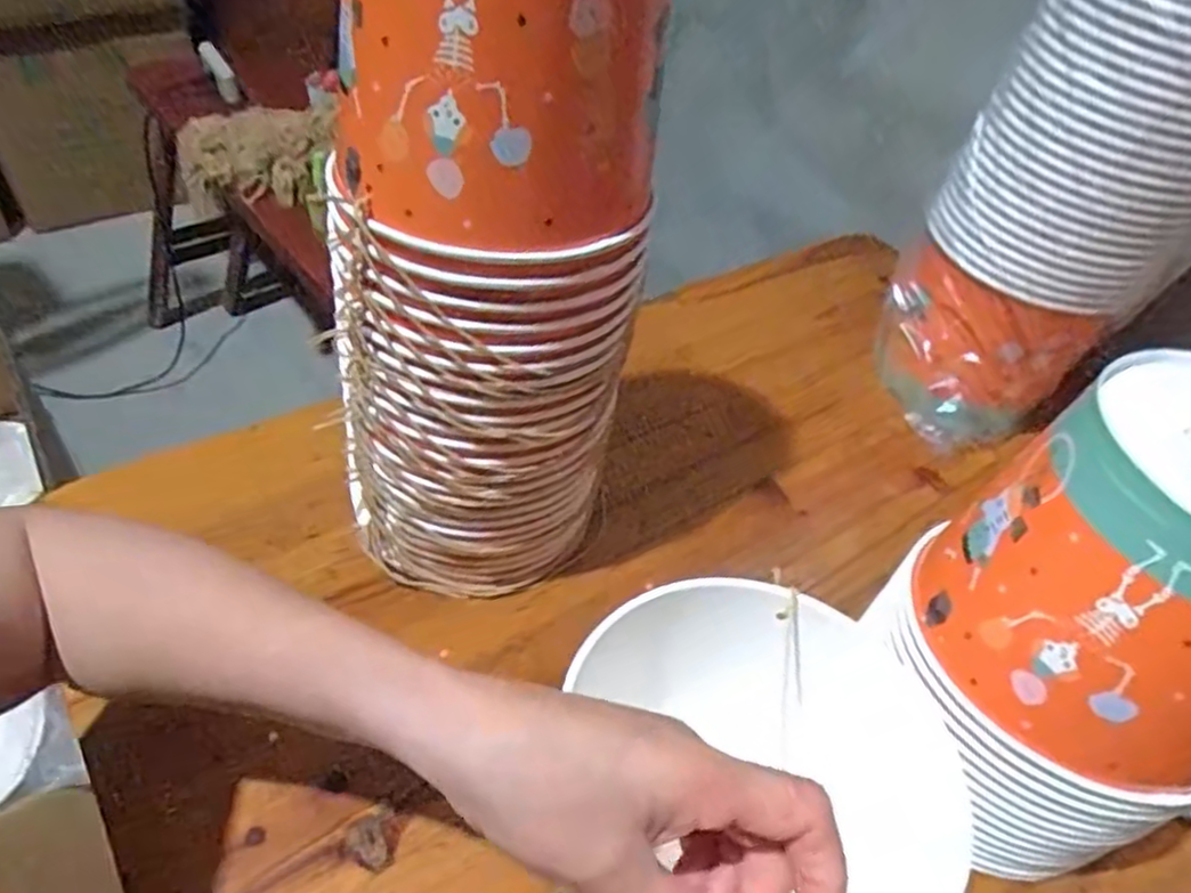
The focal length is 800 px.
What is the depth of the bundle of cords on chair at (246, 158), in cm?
127.3
